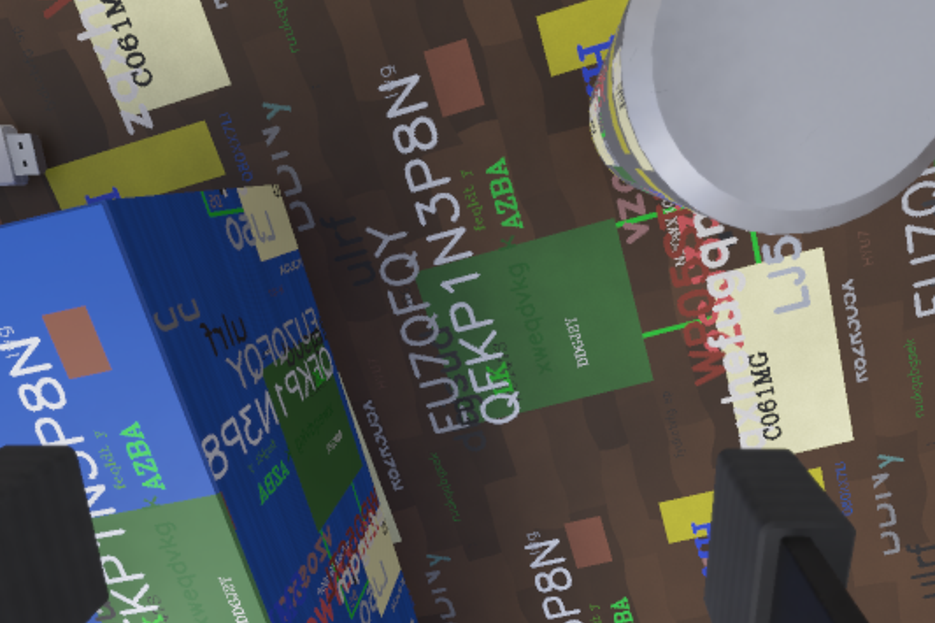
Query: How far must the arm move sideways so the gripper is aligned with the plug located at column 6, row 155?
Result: Left by 17.0 cm
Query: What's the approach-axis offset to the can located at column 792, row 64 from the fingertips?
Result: 2.1 cm
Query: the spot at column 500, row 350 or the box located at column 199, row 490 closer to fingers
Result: The box located at column 199, row 490
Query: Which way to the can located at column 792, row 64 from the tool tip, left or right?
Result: Right
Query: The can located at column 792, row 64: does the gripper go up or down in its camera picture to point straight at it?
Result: Up
